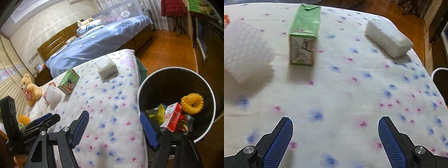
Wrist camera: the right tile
* **required jaw opening for the green drink carton seen at (304, 36):** 3.2 cm.
* **closest to lens, the white foam block seen at (389, 37) or the flowered quilt seen at (316, 95):** The flowered quilt.
